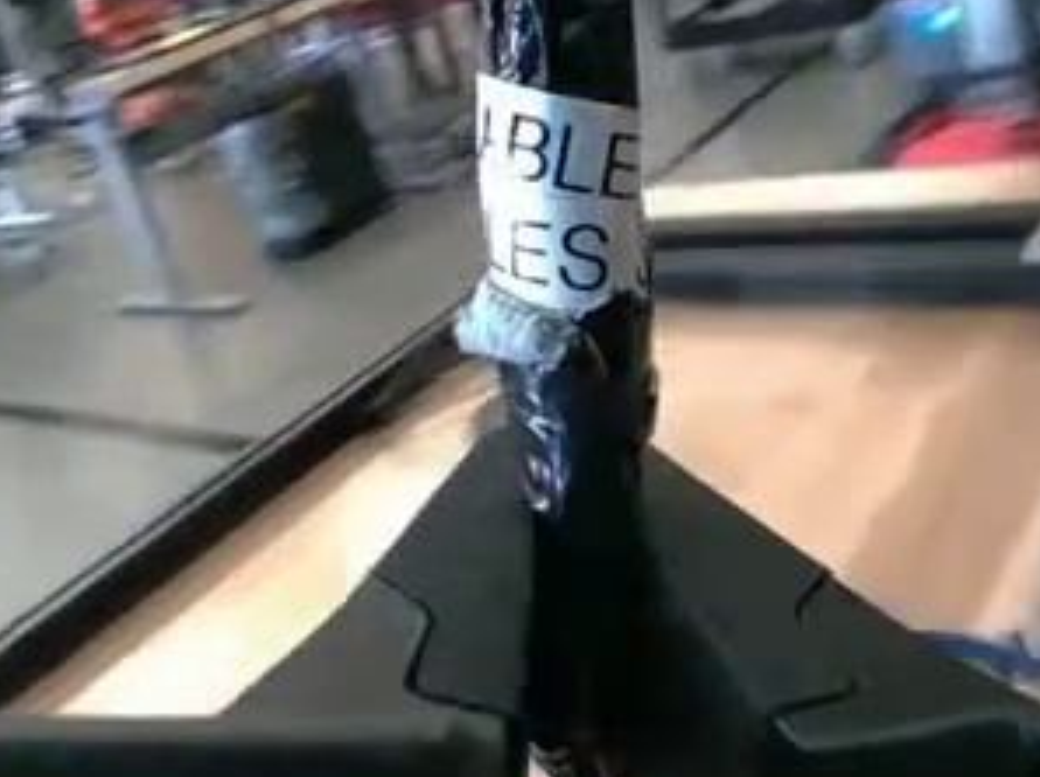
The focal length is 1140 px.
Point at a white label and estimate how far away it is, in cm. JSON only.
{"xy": [555, 141], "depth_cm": 8.1}
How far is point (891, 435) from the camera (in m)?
0.433
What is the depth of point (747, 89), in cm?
362.0
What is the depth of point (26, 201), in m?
4.436
